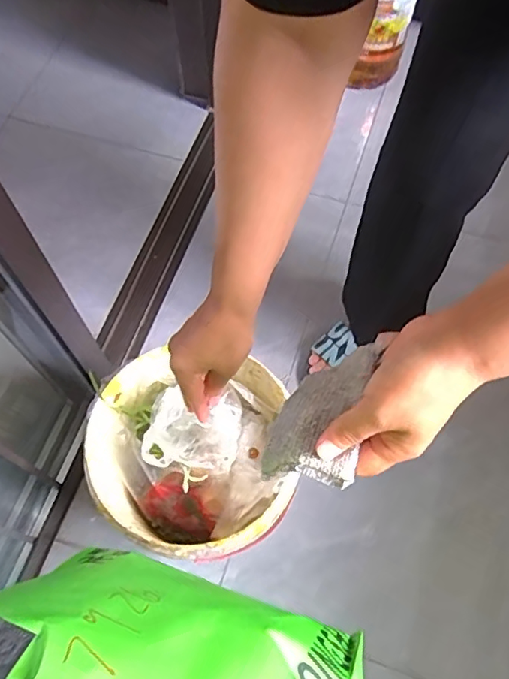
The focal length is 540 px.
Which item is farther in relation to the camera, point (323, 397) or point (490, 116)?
point (490, 116)

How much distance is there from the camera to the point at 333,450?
14.54 inches

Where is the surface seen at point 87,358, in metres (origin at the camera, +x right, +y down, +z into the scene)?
(-0.239, 0.028, 0.763)

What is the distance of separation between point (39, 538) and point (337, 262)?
0.701 meters

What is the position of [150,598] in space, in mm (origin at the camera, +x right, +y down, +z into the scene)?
(-73, 181, 368)

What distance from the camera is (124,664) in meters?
0.294

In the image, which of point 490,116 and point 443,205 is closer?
point 490,116

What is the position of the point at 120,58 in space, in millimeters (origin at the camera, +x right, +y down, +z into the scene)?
(-377, -788, 1531)

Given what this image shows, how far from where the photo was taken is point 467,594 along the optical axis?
840 millimetres

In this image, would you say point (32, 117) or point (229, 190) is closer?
point (229, 190)

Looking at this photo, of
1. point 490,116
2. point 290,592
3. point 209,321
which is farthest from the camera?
point 290,592

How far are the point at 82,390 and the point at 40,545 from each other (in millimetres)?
252

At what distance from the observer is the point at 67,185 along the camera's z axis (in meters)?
1.175

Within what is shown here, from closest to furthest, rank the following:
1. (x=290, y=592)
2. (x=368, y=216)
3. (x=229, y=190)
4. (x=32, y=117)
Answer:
1. (x=229, y=190)
2. (x=368, y=216)
3. (x=290, y=592)
4. (x=32, y=117)

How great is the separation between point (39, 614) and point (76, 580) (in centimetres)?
7.4

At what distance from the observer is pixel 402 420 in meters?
0.338

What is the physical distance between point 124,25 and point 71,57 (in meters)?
0.256

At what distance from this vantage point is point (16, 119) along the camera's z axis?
1.231 m

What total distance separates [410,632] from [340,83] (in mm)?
785

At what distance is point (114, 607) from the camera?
13.50 inches

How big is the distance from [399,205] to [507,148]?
0.123 metres

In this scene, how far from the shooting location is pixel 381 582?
0.848 m

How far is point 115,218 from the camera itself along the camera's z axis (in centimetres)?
119.2
